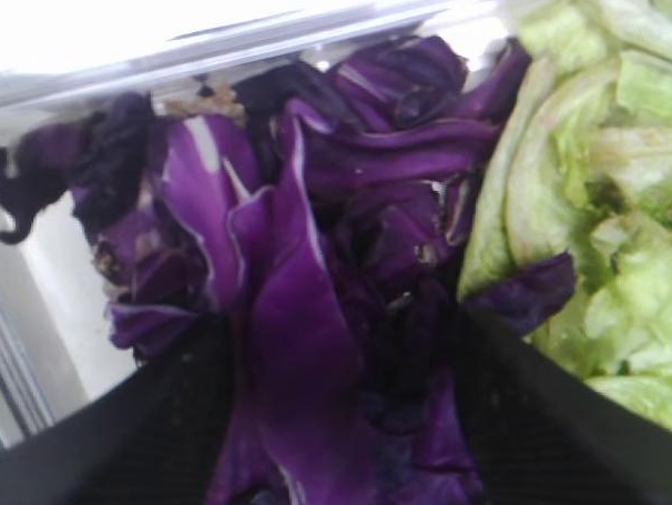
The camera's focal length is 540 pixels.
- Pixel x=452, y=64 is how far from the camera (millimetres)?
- 120 millimetres.
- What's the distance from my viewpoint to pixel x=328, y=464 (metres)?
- 0.122 metres.
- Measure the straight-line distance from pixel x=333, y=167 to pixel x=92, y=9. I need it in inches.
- 2.6 inches.
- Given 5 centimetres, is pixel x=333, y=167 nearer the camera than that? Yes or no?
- No.
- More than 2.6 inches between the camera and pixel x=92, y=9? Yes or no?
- Yes.
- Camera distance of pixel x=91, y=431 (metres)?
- 0.074 metres.
